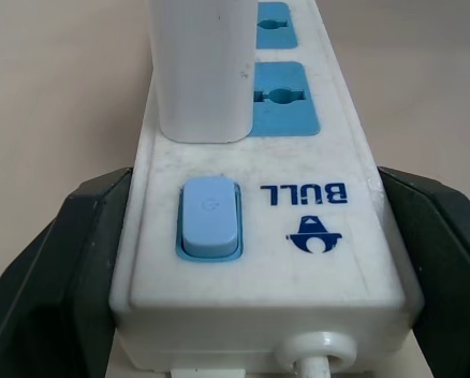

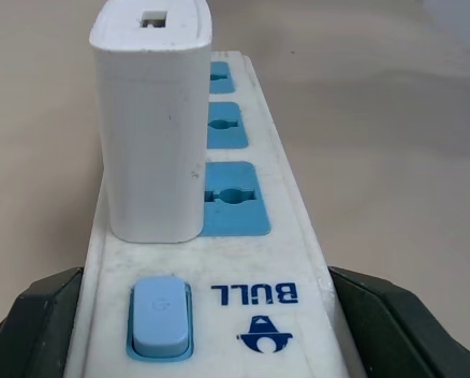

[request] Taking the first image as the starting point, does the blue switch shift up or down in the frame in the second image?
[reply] down
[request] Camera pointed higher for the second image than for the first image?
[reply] yes
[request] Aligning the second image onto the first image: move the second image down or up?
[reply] up
